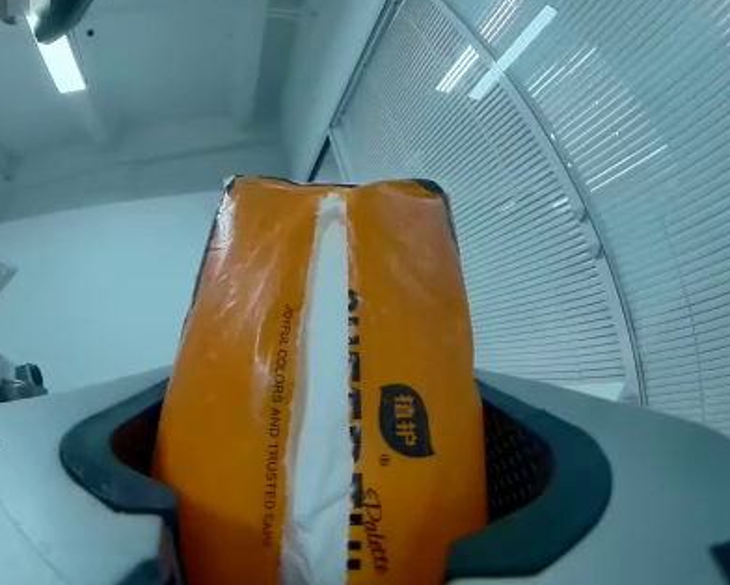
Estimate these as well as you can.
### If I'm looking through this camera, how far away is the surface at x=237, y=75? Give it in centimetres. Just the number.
178.5

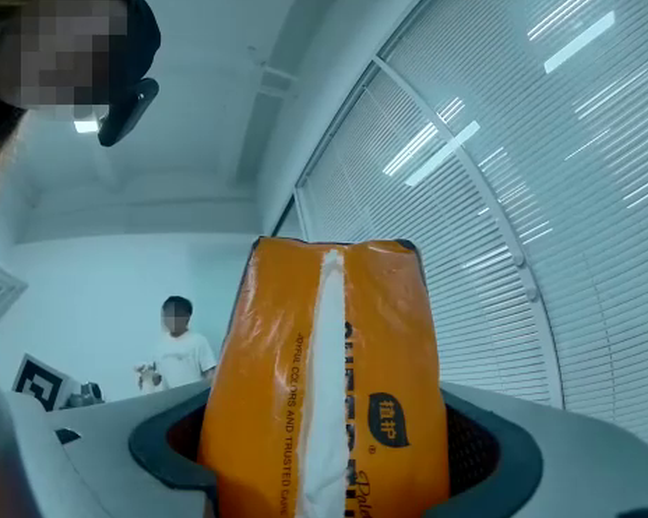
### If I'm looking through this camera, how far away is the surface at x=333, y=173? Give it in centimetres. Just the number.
130.7

